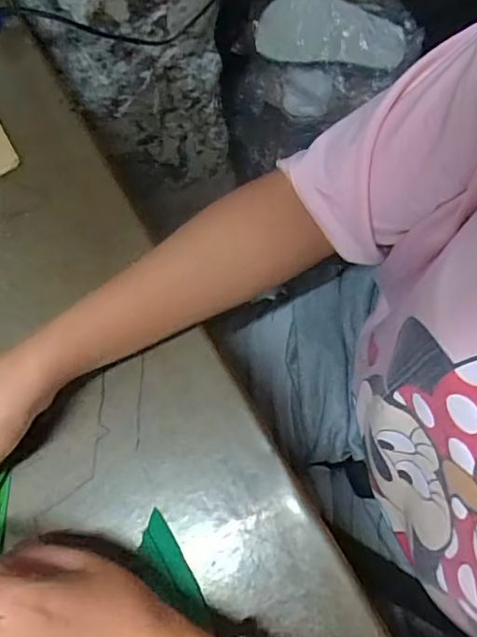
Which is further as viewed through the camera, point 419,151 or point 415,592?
point 415,592

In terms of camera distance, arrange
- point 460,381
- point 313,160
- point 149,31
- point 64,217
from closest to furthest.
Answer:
point 460,381 < point 313,160 < point 64,217 < point 149,31

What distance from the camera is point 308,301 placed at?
552 millimetres

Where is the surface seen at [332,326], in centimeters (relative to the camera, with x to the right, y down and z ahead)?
(9.6, 0.8, 54.0)

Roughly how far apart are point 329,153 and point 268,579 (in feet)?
0.903

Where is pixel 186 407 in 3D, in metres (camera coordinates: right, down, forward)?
(-0.037, 0.063, 0.379)

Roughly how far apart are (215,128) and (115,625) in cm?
68.4

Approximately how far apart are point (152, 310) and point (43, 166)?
19.6 cm

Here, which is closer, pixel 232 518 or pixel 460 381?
pixel 460 381

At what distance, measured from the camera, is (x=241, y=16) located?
29.23 inches

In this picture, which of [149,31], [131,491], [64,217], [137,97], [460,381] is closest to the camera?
[460,381]

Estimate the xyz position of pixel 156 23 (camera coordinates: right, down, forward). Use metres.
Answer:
(-0.091, -0.325, 0.569)

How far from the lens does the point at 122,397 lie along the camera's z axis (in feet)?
1.264

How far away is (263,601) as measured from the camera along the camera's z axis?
0.345 m

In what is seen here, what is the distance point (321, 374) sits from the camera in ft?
1.710

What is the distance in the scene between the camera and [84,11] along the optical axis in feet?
1.685

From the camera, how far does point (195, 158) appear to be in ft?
2.693

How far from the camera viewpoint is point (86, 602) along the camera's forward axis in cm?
28.6

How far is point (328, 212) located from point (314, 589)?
242 mm

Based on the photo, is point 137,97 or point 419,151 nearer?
point 419,151

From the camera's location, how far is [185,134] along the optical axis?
764mm

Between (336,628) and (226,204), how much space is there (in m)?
0.278

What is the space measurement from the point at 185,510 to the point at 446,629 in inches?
9.97
